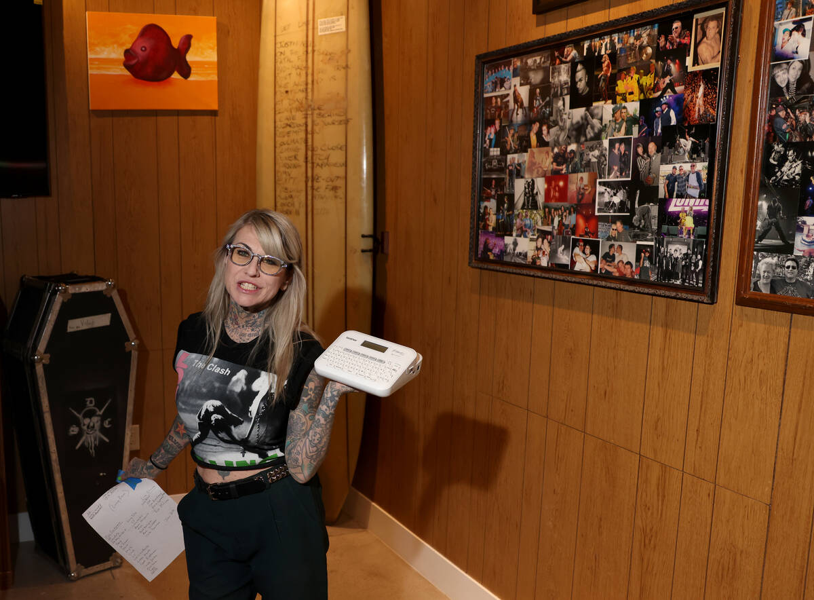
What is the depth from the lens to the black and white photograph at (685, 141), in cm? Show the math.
Edges: (661, 142), (710, 142)
Actual size across the view ≈ 11.6 cm
Apparent size = 710 - 661 = 49 px
Focal length ≈ 720 px
Depth = focal length · actual size / apparent size = 720 · 11.6 / 49 = 170.4 cm
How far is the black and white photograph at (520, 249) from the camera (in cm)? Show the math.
Edges: (504, 246), (533, 246)
Actual size across the view ≈ 9.0 cm
Apparent size = 533 - 504 = 29 px
Depth = focal length · actual size / apparent size = 720 · 9.0 / 29 = 223.4 cm
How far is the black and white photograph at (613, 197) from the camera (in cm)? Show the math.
Edges: (595, 201), (630, 201)
Actual size across the view ≈ 9.0 cm
Apparent size = 630 - 595 = 35 px
Depth = focal length · actual size / apparent size = 720 · 9.0 / 35 = 185.1 cm
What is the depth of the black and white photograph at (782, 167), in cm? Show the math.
Edges: (780, 143), (780, 186)
Actual size across the view ≈ 9.1 cm
Apparent size = 186 - 143 = 43 px
Depth = focal length · actual size / apparent size = 720 · 9.1 / 43 = 152.4 cm
